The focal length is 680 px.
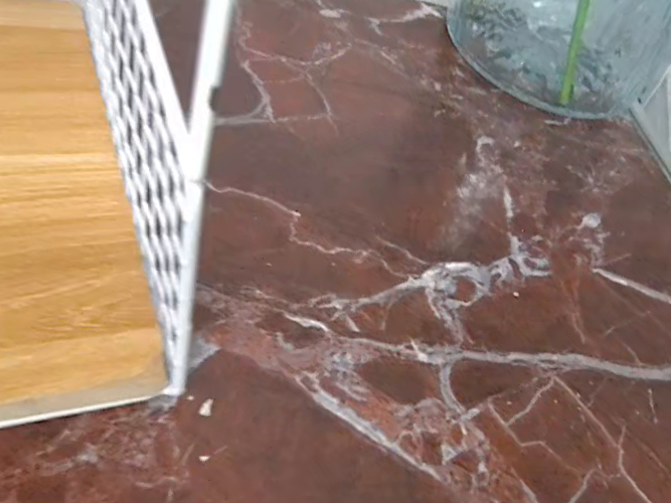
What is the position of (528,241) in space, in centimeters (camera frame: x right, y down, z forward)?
(8.6, -0.3, 29.9)

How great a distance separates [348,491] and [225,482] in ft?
0.119

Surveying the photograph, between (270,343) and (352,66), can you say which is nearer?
(270,343)

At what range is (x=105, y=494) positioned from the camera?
0.591 ft

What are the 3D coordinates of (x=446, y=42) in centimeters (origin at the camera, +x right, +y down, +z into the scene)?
(6.5, -11.2, 40.4)

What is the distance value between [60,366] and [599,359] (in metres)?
0.194

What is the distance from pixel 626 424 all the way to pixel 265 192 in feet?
0.529

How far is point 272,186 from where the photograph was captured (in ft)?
0.920

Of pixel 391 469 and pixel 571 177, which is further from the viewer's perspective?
pixel 571 177

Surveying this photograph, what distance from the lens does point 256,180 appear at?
28.1 cm

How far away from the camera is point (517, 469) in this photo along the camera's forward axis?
0.218m

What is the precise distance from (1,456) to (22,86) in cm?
13.9

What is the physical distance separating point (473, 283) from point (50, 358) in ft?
0.523

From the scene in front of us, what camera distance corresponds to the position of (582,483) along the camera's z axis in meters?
0.221

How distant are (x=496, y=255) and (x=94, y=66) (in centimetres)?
18.0

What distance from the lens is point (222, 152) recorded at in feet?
0.941

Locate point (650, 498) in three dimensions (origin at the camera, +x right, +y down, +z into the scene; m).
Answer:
(0.107, 0.079, 0.223)

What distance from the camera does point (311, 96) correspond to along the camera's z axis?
13.03 inches

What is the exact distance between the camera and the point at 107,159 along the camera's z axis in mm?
247

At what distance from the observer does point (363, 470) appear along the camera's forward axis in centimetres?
20.4

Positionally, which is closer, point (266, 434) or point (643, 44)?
point (266, 434)

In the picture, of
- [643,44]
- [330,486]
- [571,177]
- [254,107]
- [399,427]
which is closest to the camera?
[330,486]

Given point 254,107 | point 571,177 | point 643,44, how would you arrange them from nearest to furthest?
1. point 254,107
2. point 571,177
3. point 643,44
